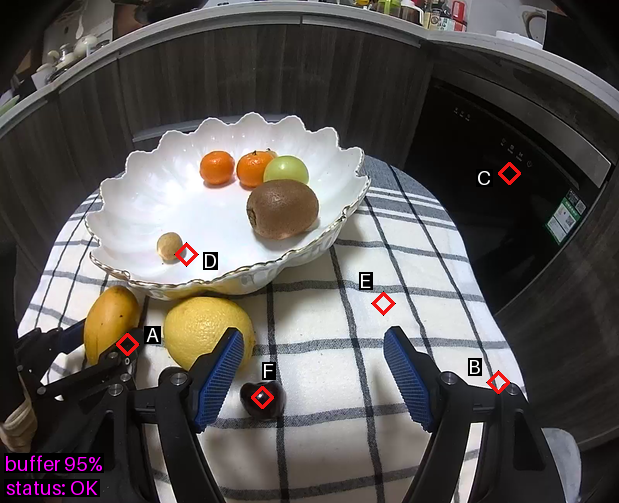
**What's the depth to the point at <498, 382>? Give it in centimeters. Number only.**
14.8

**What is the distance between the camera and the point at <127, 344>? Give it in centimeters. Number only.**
12.5

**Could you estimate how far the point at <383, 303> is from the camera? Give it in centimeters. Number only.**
19.6

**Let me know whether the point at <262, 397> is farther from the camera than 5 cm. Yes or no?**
Yes

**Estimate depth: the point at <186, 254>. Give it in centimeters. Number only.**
20.2

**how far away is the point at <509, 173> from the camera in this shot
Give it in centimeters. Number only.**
31.5

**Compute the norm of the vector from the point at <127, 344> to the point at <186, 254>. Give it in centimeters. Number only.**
10.2

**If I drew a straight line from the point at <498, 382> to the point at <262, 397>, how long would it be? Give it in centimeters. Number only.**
20.2

